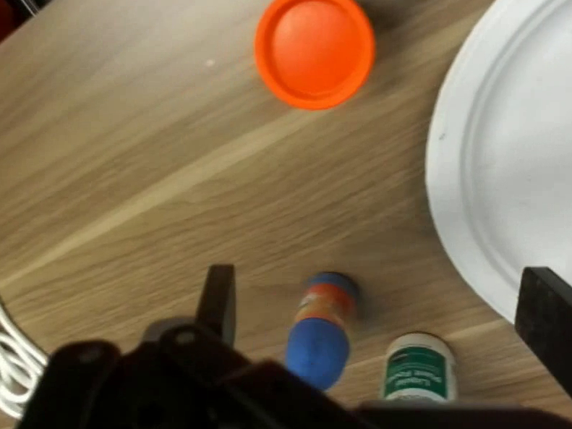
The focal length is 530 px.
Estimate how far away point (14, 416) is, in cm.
43.4
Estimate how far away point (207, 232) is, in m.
0.339
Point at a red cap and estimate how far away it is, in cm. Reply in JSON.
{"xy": [316, 43], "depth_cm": 22.7}
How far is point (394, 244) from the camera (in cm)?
31.0
